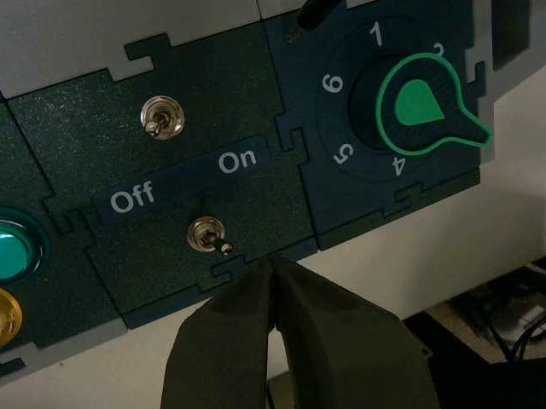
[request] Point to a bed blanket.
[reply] No bed blanket in view
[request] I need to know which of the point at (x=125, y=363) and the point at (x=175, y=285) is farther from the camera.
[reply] The point at (x=125, y=363)
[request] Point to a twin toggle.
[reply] (x=161, y=117)
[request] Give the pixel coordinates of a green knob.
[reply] (x=420, y=103)
